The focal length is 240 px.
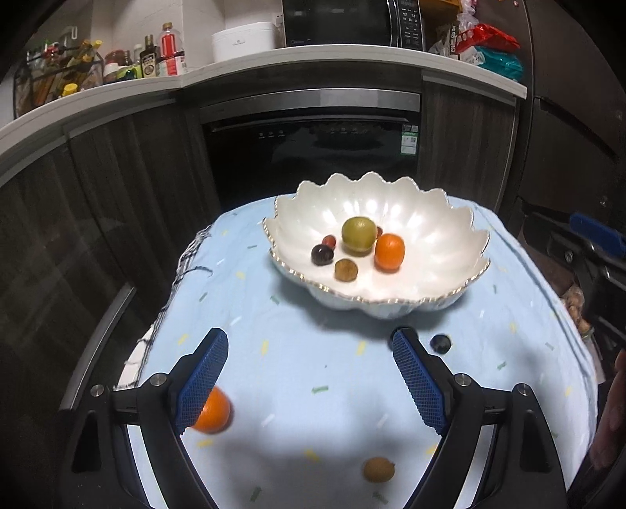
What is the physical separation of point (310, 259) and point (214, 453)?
0.804 ft

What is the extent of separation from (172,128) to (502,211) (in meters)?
0.995

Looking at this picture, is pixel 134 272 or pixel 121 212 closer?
pixel 121 212

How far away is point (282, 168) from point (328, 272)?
0.428m

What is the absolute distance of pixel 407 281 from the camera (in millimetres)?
268

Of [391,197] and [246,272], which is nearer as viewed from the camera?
[246,272]

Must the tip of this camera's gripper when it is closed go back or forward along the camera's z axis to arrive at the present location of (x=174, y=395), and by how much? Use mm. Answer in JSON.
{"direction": "back", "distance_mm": 69}

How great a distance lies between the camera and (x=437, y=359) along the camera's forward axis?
81 mm

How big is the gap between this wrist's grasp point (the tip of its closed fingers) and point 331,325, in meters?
0.114

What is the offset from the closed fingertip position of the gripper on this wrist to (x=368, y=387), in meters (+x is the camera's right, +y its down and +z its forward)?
(0.051, 0.070, 0.055)

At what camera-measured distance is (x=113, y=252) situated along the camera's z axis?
340 mm

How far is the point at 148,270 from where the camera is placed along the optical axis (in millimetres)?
447

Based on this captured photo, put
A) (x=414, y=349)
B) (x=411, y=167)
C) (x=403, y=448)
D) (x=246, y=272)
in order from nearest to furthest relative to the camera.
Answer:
(x=414, y=349), (x=403, y=448), (x=246, y=272), (x=411, y=167)

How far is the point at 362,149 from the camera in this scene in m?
0.552

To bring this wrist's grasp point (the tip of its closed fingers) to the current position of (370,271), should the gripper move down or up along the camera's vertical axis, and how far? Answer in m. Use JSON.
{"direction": "up", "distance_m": 0.028}

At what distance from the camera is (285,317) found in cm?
25.0

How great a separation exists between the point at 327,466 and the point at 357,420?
0.150 feet

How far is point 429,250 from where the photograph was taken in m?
0.307

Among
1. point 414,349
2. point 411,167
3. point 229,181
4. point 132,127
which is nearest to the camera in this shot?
point 414,349

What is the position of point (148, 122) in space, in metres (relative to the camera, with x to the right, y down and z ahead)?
(-0.361, -0.322, 0.376)

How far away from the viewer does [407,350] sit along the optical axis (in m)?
0.094

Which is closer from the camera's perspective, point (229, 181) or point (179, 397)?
point (179, 397)

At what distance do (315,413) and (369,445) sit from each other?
53mm

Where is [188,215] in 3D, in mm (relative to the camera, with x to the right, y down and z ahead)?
(-338, -141, 598)

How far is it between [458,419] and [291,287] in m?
0.243

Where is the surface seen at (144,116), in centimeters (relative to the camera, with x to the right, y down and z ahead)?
(-36.3, -32.9, 35.6)

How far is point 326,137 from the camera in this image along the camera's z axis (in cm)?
54.1
